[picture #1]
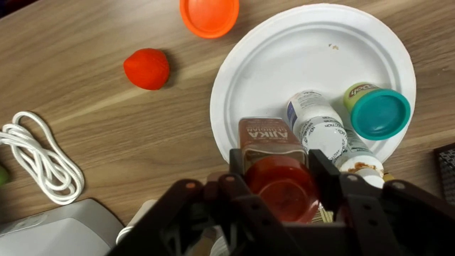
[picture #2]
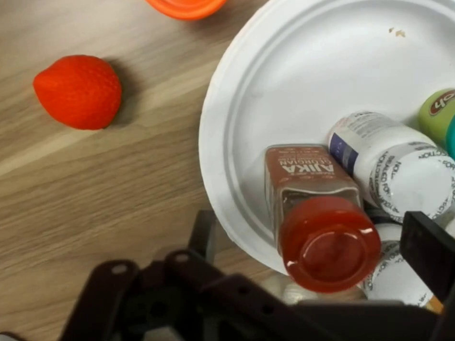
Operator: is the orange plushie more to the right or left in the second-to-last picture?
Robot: left
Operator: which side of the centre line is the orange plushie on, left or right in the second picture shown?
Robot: left
